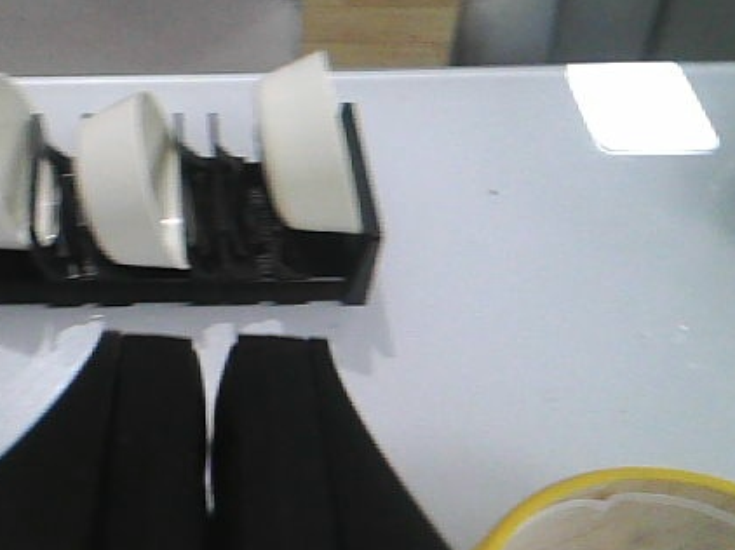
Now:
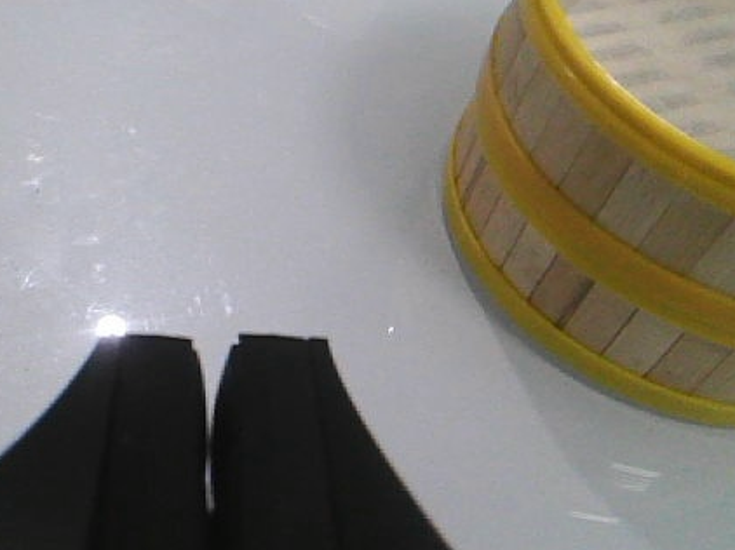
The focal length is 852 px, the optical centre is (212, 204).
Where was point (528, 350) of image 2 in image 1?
out of view
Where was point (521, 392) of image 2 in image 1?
out of view
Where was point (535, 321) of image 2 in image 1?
out of view
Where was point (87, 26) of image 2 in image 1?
hidden
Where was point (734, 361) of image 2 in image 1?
out of view
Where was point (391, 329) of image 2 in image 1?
out of view
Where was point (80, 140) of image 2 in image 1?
out of view
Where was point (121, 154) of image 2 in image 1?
out of view
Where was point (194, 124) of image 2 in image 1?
out of view
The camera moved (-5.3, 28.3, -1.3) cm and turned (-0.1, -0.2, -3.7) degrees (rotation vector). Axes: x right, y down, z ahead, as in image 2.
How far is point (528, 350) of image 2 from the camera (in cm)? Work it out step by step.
Match in image 1: out of view, so can't triangulate
Depth ≈ 37.8 cm
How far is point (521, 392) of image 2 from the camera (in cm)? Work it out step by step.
Match in image 1: out of view, so can't triangulate
Depth ≈ 36.5 cm
